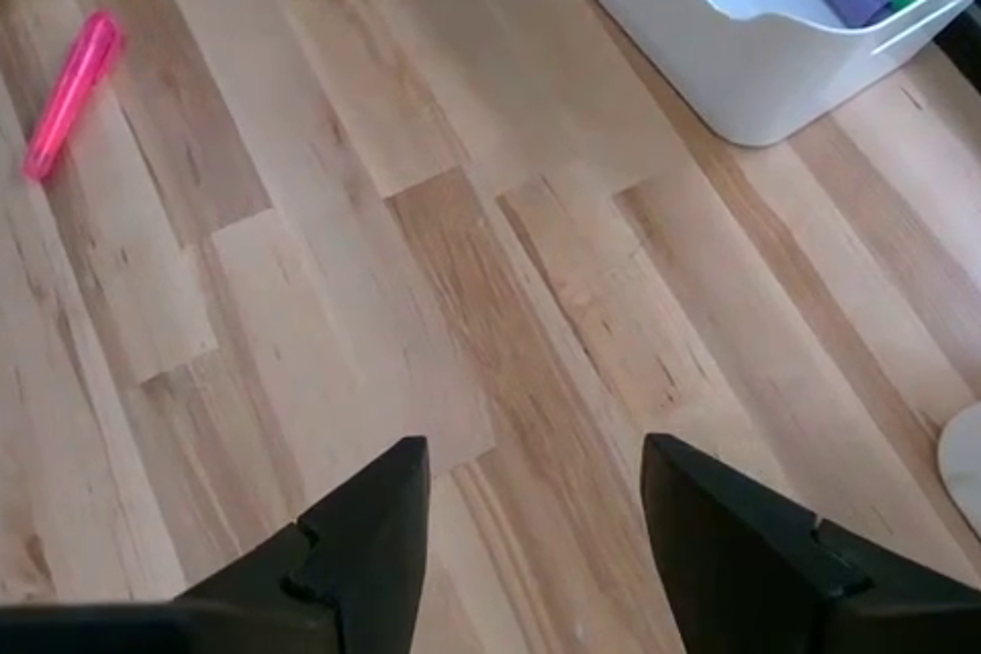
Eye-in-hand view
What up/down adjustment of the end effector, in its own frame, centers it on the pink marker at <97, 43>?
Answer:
80mm up.
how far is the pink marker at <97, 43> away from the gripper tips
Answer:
312mm.
